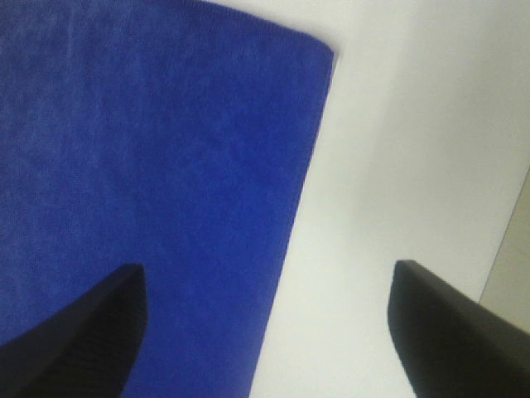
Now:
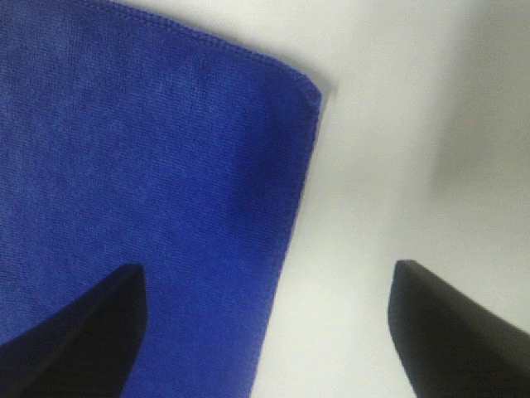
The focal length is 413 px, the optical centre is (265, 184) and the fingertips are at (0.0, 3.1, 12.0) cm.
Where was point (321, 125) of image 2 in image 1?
[333, 77]
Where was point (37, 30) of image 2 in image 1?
[161, 21]
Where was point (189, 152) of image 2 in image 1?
[249, 97]
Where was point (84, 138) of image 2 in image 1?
[184, 89]
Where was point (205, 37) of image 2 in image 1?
[265, 22]
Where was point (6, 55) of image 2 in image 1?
[140, 36]
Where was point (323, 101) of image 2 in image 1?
[335, 59]
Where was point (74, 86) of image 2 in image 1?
[181, 56]
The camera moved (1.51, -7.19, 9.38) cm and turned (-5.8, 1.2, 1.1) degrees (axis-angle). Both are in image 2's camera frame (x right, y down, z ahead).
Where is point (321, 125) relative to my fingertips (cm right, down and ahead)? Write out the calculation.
Same point in image 1: (333, 77)
Lens distortion: small
Corrected for the turn = (333, 77) rotated by (5.8, -1.2, -1.1) degrees = (324, 30)
Shift in y = 30 - 125 = -95 px
Pixels from centre = 30 - 184 = -154 px
Depth = (focal length * move down - pixels from centre * move ahead) / shift = (413 * (-7.19) - (-154) * 9.38) / (-95) = (-2969.47 - (-1444.52)) / (-95) = -1524.95 / (-95) = 16.1 cm
Right of the camera = (x - centre x) * depth / focal length = (321 - 265) * 16.1 / 413 = 2.2 cm
Down from the camera = (y - centre y) * depth / focal length = (125 - 184) * 16.1 / 413 = -2.3 cm
From the fingertips = (right, down, depth) - fingertips = (2.2, -2.3, 16.1) - (0.0, 3.1, 12.0) = (2.2, -5.4, 4.1) cm
Would closing now pinch that exact spot? no
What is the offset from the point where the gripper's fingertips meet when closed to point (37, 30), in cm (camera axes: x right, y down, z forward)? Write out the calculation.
Same point in image 1: (161, 21)
Lens distortion: small
Corrected for the turn = (161, 21) rotated by (5.8, -1.2, -1.1) degrees = (143, -28)
Shift in x = 143 - 37 = 106 px
Pixels from centre = 143 - 265 = -122 px
Depth = (focal length * move right - pixels from centre * move ahead) / shift = (413 * 1.51 - (-122) * 9.38) / 106 = (623.63 - (-1144.36)) / 106 = 1767.99 / 106 = 16.7 cm
Right of the camera: about -9.1 cm
Down from the camera: about -6.1 cm
From the fingertips = (right, down, depth) - fingertips = (-9.1, -6.1, 16.7) - (0.0, 3.1, 12.0) = (-9.1, -9.2, 4.7) cm
Would closing now pinch that exact spot? no
